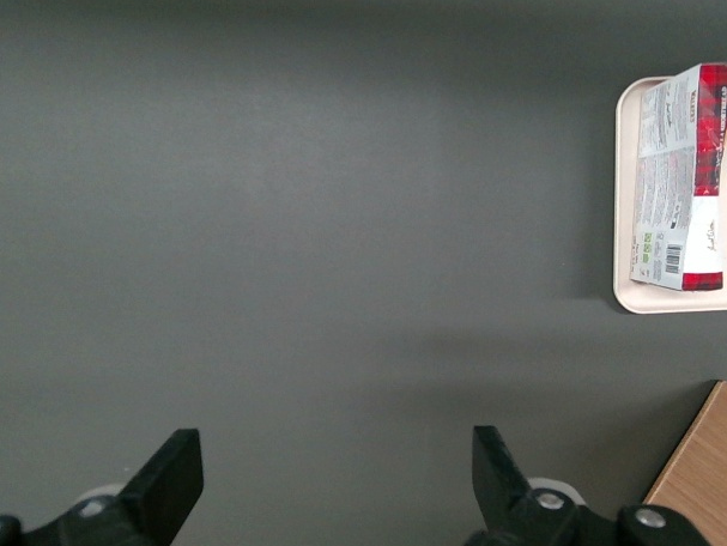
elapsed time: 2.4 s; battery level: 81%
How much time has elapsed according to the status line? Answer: 2.4 s
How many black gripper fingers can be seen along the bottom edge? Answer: Two
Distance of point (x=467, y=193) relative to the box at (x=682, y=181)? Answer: approx. 21.2 centimeters
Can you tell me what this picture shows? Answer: A mostly empty grey surface is seen from above, with a printed package in a pale tray at the upper right, part of a wooden object at the lower right, and black gripper fingers at the bottom.
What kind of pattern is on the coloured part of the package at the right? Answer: Red and black plaid
